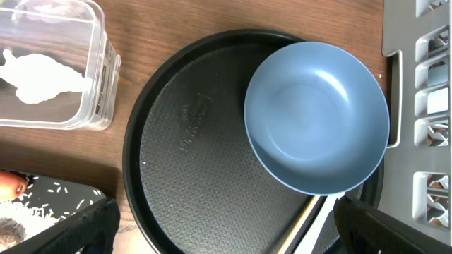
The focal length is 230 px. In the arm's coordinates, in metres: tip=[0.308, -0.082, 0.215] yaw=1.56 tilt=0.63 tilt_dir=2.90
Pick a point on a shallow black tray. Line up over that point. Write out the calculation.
Shallow black tray: pixel (201, 187)
Where the gripper would land: (199, 176)
Error right in the picture ≈ 0.003 m
Error up in the picture ≈ -0.015 m
Picture right, in the arm's axes = (cos(yaw), sin(yaw)) = (cos(1.56), sin(1.56)) = (0.011, 1.000)
Picture up, in the arm's axes = (-sin(yaw), cos(yaw)) = (-1.000, 0.011)
Move = error right × picture right + error up × picture up = 0.003 × (0.011, 1.000) + (-0.015) × (-1.000, 0.011) = (0.015, 0.003) m
Target = tip + move = (0.308, -0.082) + (0.015, 0.003) = (0.323, -0.079) m
Length of the move = √(0.015² + 0.003²) = 0.015 m
Lined up before the move (within 0.02 m)? 0.015 < 0.02, so yes
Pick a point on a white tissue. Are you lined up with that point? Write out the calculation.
White tissue: pixel (41, 77)
Where the gripper would land: (199, 176)
Error right in the picture ≈ -0.195 m
Error up in the picture ≈ 0.117 m
Picture right, in the arm's axes = (cos(yaw), sin(yaw)) = (cos(1.56), sin(1.56)) = (0.011, 1.000)
Picture up, in the arm's axes = (-sin(yaw), cos(yaw)) = (-1.000, 0.011)
Move = error right × picture right + error up × picture up = -0.195 × (0.011, 1.000) + 0.117 × (-1.000, 0.011) = (-0.119, -0.194) m
Target = tip + move = (0.308, -0.082) + (-0.119, -0.194) = (0.189, -0.276) m
Length of the move = √((-0.119)² + (-0.194)²) = 0.228 m
Lined up (within 0.02 m)? 0.228 ≥ 0.02, so no
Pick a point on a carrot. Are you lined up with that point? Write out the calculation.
Carrot: pixel (13, 183)
Where the gripper would land: (199, 176)
Error right in the picture ≈ -0.211 m
Error up in the picture ≈ -0.008 m
Picture right, in the arm's axes = (cos(yaw), sin(yaw)) = (cos(1.56), sin(1.56)) = (0.011, 1.000)
Picture up, in the arm's axes = (-sin(yaw), cos(yaw)) = (-1.000, 0.011)
Move = error right × picture right + error up × picture up = -0.211 × (0.011, 1.000) + (-0.008) × (-1.000, 0.011) = (0.006, -0.211) m
Target = tip + move = (0.308, -0.082) + (0.006, -0.211) = (0.314, -0.293) m
Length of the move = √(0.006² + (-0.211)²) = 0.211 m
Lined up (within 0.02 m)? 0.211 ≥ 0.02, so no
